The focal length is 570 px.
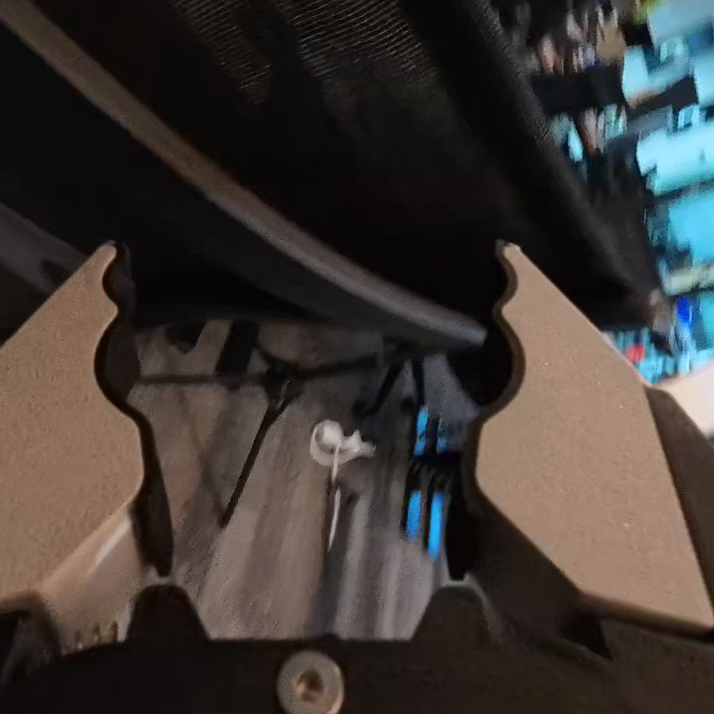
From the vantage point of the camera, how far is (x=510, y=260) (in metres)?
0.12

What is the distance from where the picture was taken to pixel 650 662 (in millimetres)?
62

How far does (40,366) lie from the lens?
0.09m

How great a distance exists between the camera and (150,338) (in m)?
1.34

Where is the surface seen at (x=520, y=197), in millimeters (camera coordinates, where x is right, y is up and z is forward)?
(56, 58, 201)

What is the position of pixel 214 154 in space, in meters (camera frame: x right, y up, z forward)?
(-0.054, 0.077, 0.202)

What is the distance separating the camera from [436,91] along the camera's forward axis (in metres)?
0.17

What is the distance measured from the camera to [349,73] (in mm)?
165

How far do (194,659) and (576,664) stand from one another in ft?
0.12

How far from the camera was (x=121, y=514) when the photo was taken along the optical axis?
2.71 inches

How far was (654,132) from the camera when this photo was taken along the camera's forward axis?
2770mm

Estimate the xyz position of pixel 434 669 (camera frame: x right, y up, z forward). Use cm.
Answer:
(0.6, -2.7, 5.6)

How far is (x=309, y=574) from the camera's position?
1.73m
